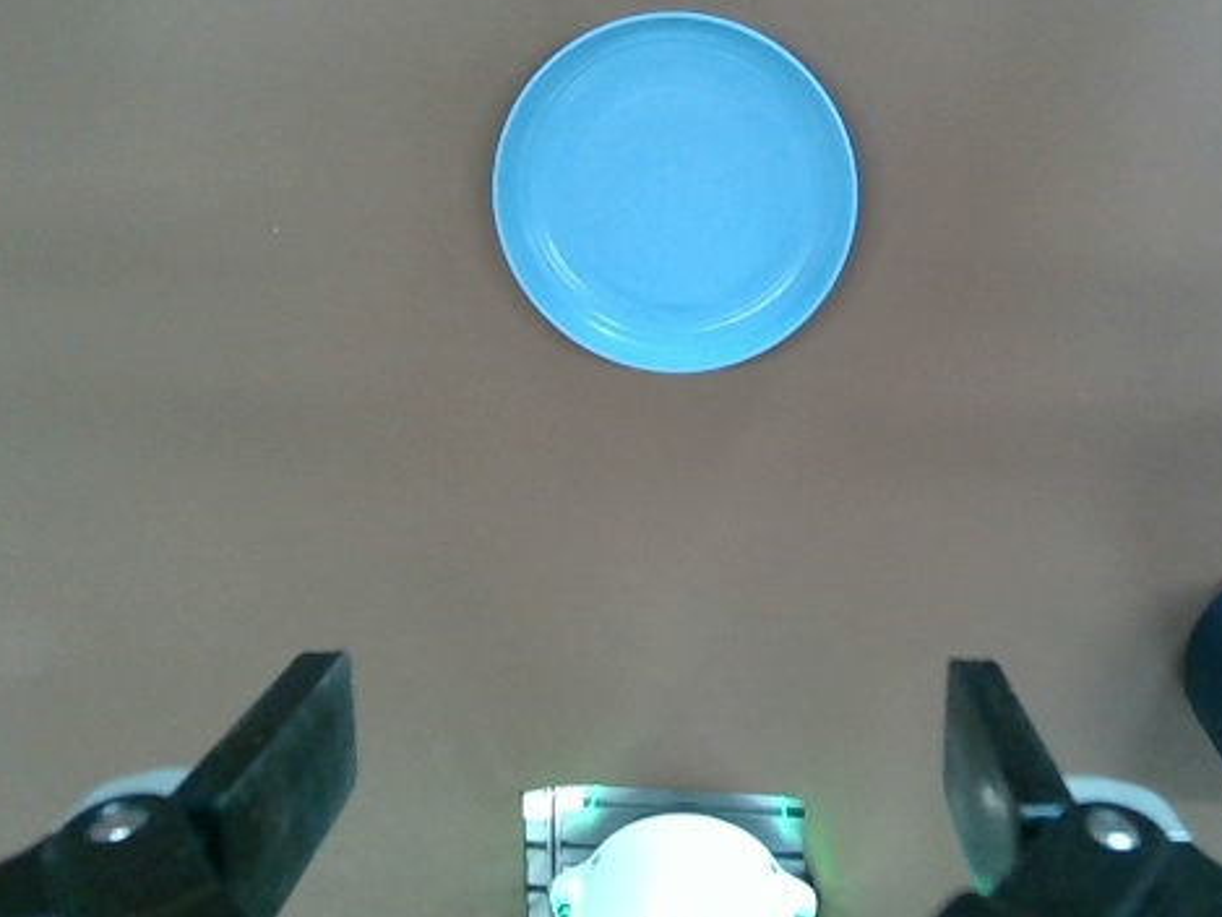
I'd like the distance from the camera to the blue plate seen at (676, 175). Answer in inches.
It's about 22.3 in away.
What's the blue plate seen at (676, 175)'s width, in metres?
It's about 0.201 m across.
